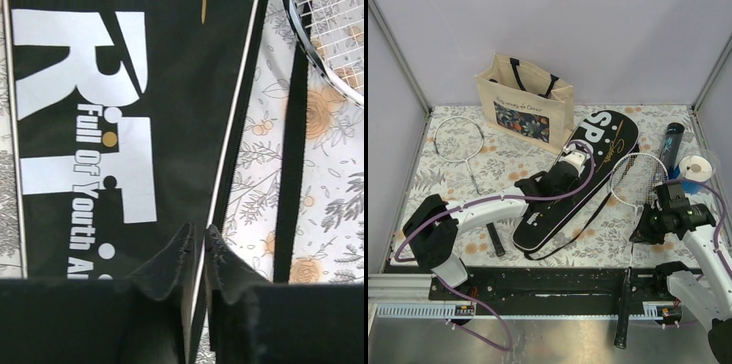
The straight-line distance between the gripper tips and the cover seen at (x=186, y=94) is 5.5 inches.
